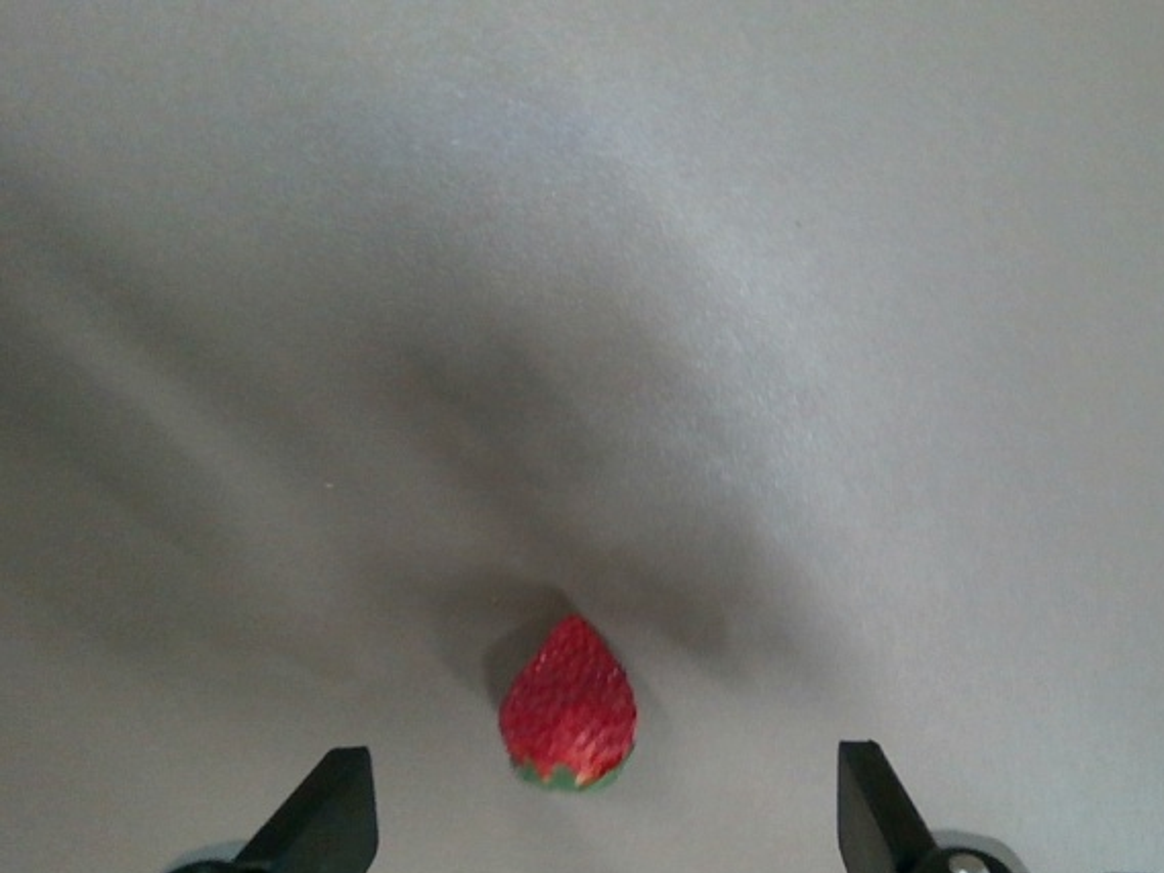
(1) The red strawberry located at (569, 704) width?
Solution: 3.1 centimeters
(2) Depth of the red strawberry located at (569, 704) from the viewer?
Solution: 17.5 centimeters
